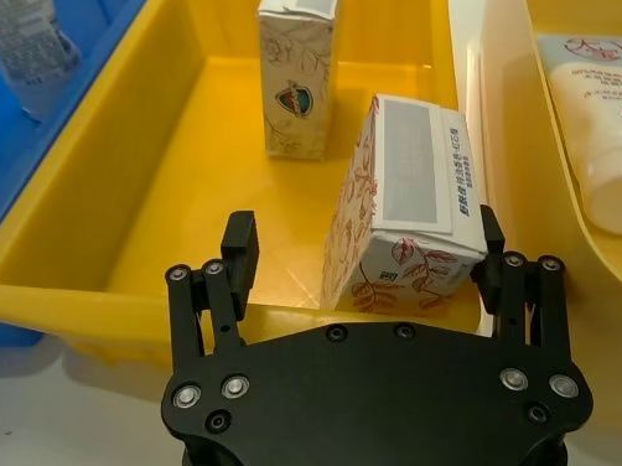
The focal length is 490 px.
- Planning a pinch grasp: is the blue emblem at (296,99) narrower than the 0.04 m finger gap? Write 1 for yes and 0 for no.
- 1
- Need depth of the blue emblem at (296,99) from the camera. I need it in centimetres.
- About 24.1 cm.
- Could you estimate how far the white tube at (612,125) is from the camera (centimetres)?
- About 24.4 cm.
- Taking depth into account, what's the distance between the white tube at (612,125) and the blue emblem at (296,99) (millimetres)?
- About 160 mm.
